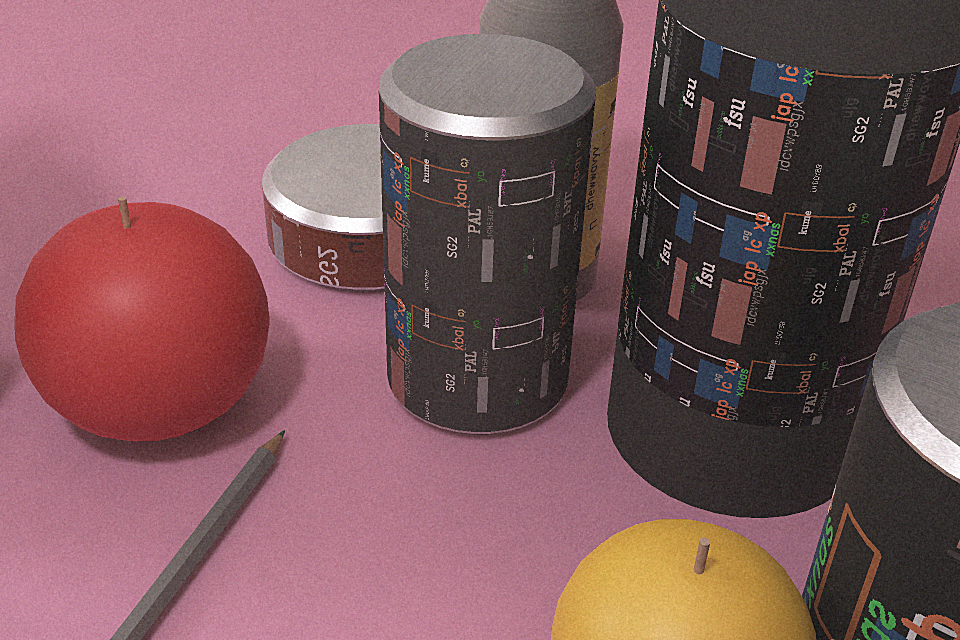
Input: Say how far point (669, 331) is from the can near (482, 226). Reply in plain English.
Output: About 6.4 cm, straight-line.
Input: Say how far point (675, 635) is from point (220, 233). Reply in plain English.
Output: About 19.9 cm, straight-line.
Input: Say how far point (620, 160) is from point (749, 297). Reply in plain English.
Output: About 24.4 cm, straight-line.
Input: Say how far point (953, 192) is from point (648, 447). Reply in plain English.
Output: About 25.5 cm, straight-line.
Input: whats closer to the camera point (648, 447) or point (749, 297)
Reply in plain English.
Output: Point (749, 297) is nearer.
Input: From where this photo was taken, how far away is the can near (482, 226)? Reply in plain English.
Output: About 34.1 cm.
